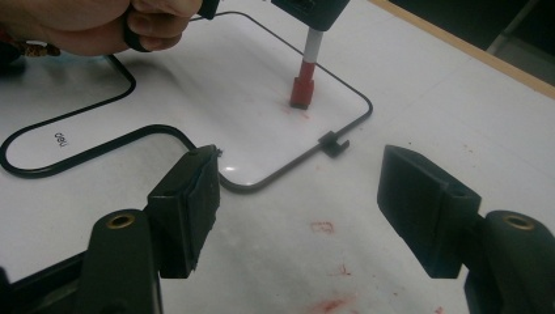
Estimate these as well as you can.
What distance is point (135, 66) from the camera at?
23.6 cm
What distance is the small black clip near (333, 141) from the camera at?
21.7 cm
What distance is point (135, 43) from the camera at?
20.0 cm
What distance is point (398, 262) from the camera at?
16.7 cm
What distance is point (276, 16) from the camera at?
34.7 cm
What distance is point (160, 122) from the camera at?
20.1 cm
